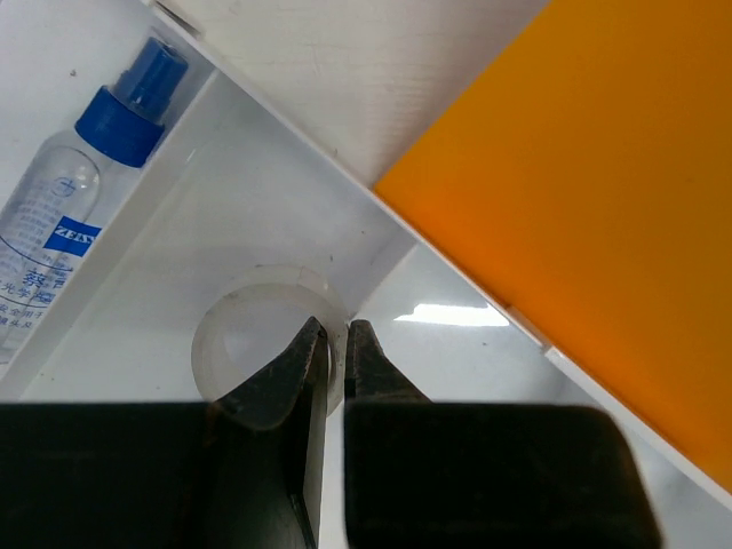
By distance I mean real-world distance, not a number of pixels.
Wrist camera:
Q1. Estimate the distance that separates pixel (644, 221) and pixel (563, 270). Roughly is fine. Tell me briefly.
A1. roughly 0.03 m

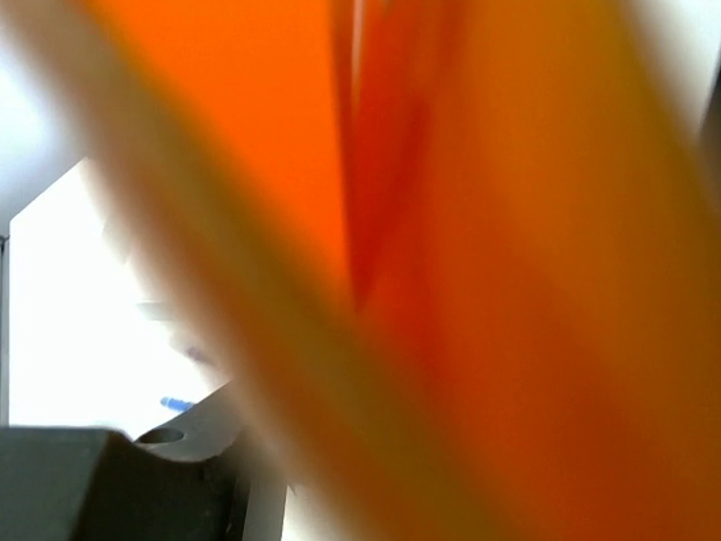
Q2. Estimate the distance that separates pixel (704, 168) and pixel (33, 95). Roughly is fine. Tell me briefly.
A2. roughly 0.68 m

